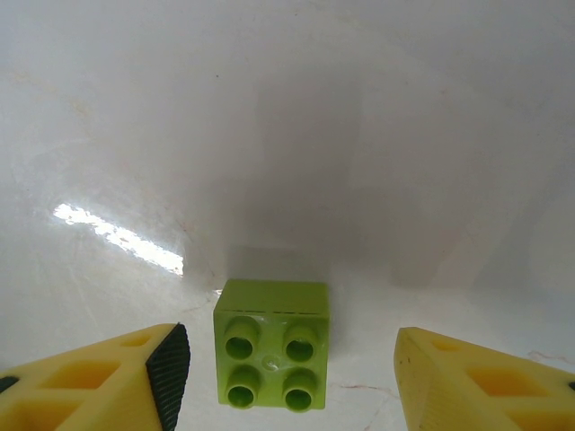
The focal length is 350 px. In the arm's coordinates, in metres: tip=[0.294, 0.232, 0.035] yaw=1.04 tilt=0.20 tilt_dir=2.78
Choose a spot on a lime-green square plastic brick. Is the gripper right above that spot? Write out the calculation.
Lime-green square plastic brick: at (271, 346)
Spot straight below the gripper: (290, 341)
Offset right in the image ≈ -0.006 m
Offset up in the image ≈ -0.002 m
Image right, in the arm's axes = (cos(yaw), sin(yaw)) = (cos(1.04), sin(1.04)) = (0.506, 0.862)
Image up, in the arm's axes = (-sin(yaw), cos(yaw)) = (-0.862, 0.506)
Move = offset right * image right + offset up * image up = -0.006 * (0.506, 0.862) + (-0.002) * (-0.862, 0.506) = (-0.001, -0.006) m
Target = tip + move = (0.294, 0.232) + (-0.001, -0.006) = (0.293, 0.226) m
Distance to move = sqrt((-0.001)^2 + (-0.006)^2) = 0.006 m
Lined up (within 0.02 m)? 0.006 < 0.02, so yes
